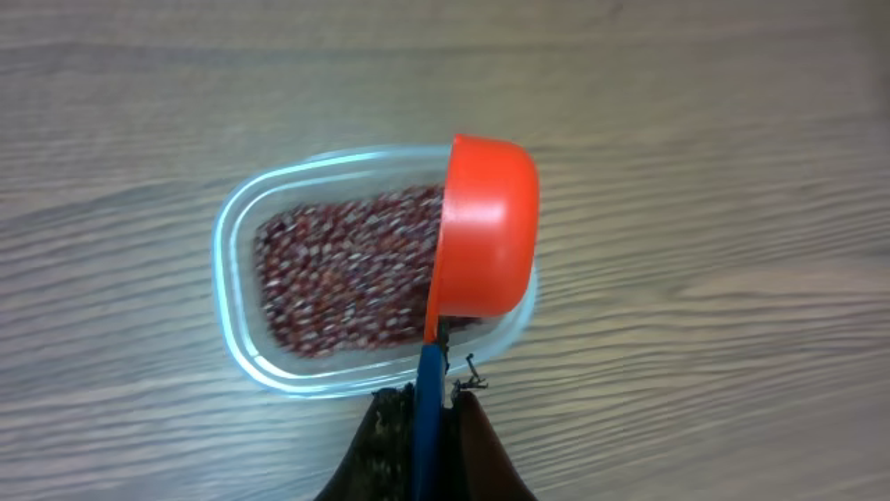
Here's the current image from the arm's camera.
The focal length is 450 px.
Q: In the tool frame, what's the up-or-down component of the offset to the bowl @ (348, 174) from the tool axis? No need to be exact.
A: 8 millimeters up
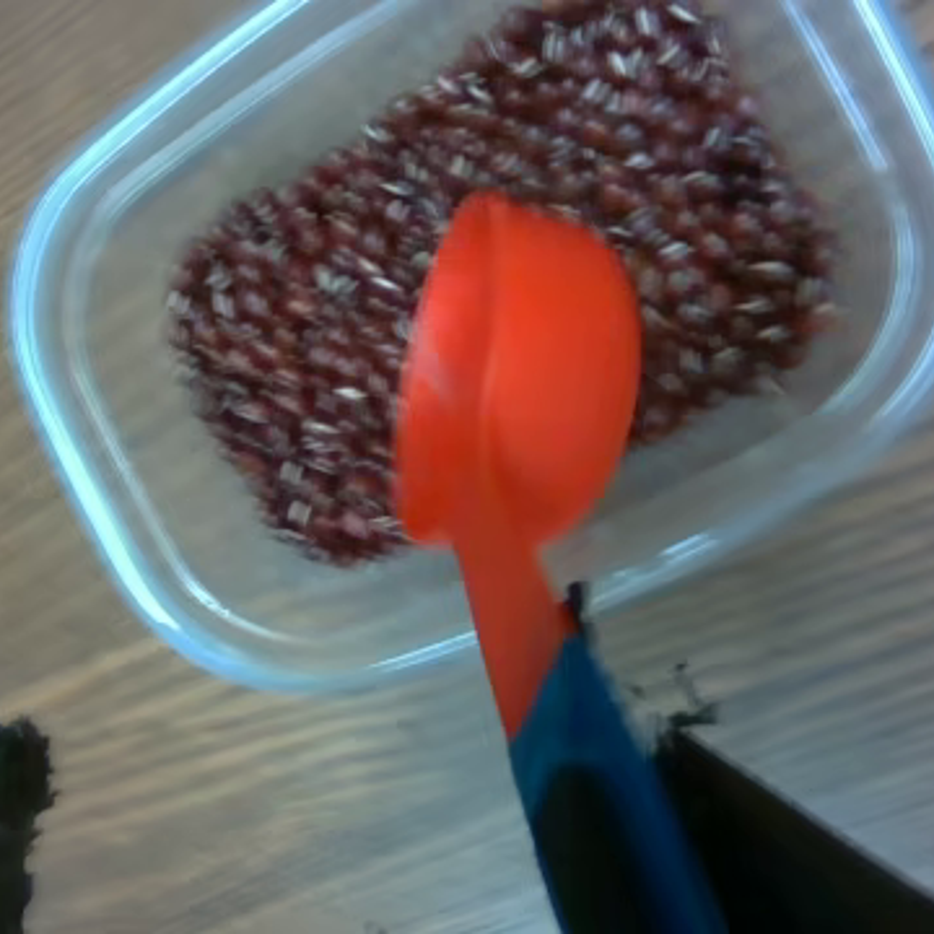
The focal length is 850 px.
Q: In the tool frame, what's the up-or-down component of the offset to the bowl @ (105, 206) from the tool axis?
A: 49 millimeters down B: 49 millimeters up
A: B: 49 millimeters up
